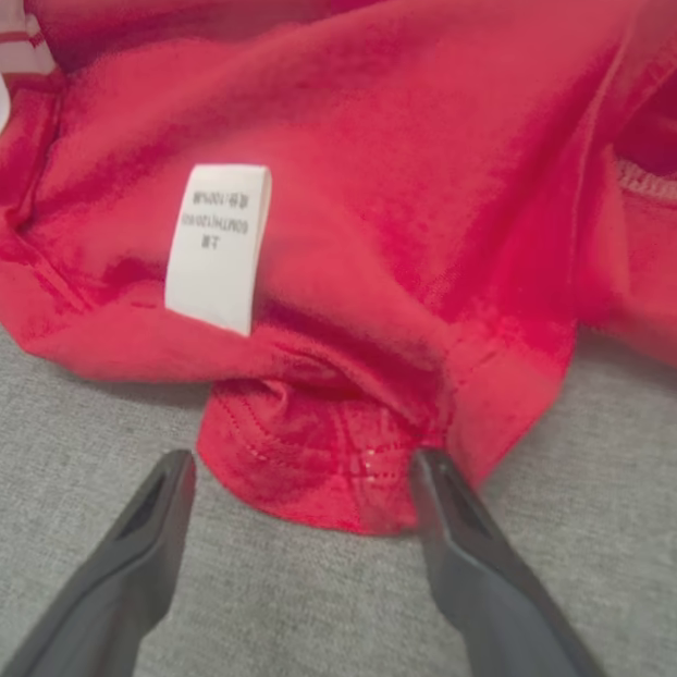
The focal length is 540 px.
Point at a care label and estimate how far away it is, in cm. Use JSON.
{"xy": [219, 247], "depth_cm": 10.7}
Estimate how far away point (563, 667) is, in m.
0.059
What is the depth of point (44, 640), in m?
0.067
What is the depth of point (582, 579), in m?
0.090
